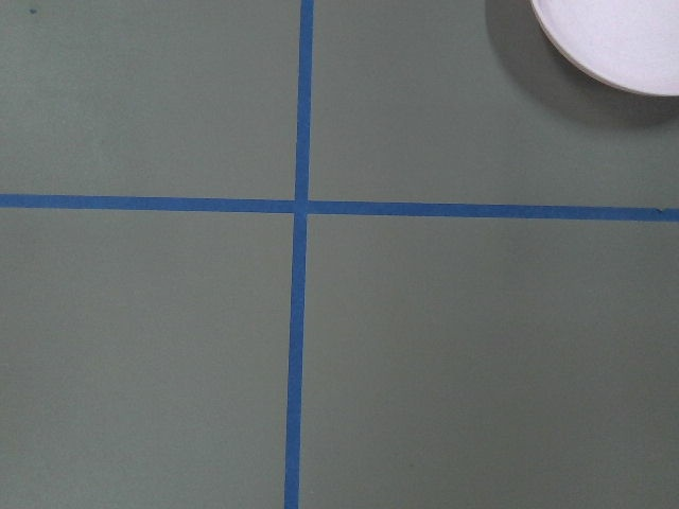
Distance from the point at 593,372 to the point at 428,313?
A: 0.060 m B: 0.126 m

B

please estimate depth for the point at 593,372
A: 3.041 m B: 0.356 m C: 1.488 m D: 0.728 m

B

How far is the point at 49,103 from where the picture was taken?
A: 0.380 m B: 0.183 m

A

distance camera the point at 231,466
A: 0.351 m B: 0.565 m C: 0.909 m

A

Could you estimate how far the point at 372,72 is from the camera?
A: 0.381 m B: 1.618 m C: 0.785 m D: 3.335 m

A

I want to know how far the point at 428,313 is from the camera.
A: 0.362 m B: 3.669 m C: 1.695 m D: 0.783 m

A

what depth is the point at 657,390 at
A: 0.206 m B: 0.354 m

B

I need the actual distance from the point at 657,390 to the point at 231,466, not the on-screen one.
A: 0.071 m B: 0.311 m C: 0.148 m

B

